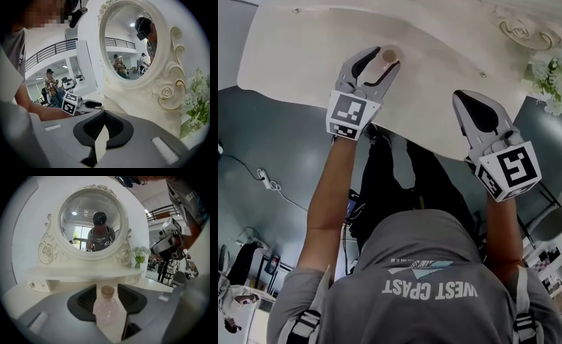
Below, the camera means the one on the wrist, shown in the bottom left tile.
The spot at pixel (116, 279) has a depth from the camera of 10.0 in.
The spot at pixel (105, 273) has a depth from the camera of 9.4 in.
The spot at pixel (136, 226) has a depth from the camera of 17.7 in.
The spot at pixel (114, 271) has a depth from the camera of 11.2 in.
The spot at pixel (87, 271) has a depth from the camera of 9.9 in.
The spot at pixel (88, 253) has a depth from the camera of 11.0 in.
